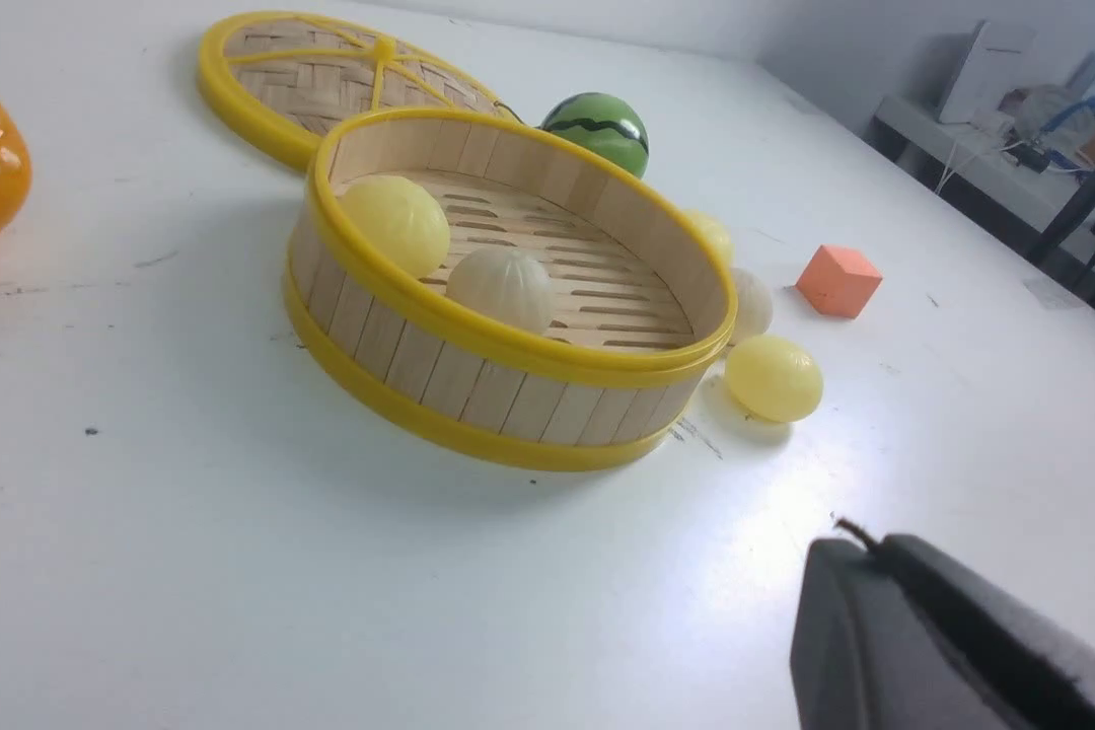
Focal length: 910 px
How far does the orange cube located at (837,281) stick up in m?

Its top is 0.039 m up.

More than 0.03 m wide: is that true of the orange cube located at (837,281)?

Yep.

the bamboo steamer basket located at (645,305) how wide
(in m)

It measures about 0.197 m.

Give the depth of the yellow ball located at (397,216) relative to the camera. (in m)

Roughly 0.419 m from the viewpoint.

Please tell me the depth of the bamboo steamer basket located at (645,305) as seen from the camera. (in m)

0.501 m from the camera.

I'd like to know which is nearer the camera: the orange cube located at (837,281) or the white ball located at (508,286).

Should be the white ball.

